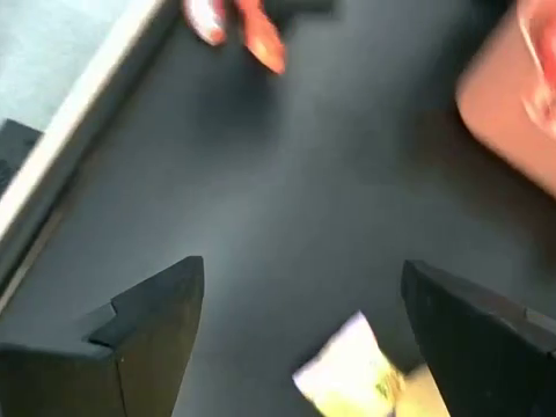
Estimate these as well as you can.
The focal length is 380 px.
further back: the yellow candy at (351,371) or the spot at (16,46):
The spot at (16,46).
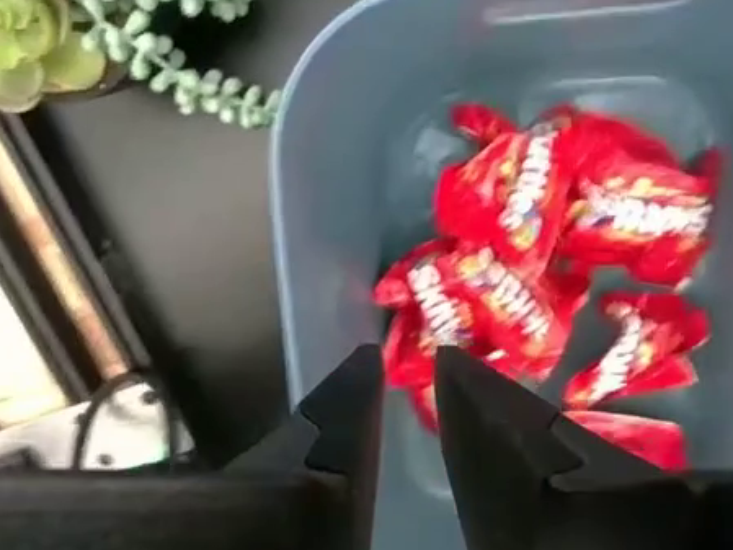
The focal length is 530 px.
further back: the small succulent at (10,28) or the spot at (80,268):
The spot at (80,268).
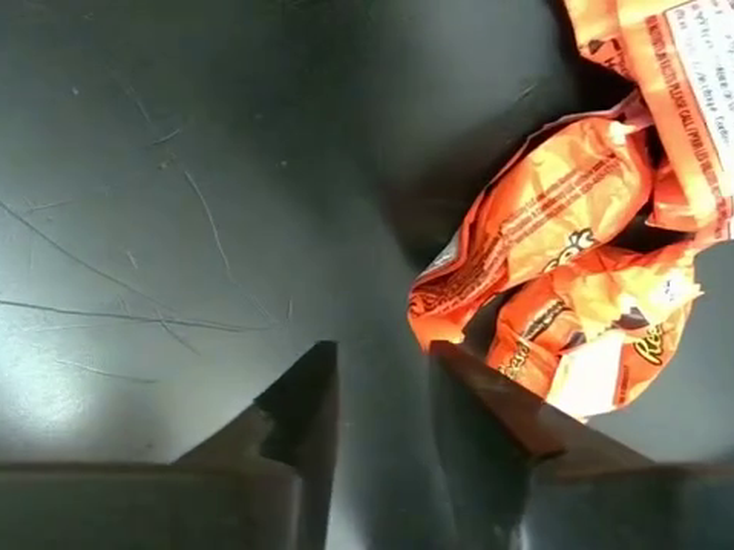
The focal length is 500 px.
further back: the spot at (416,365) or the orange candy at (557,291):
The spot at (416,365).
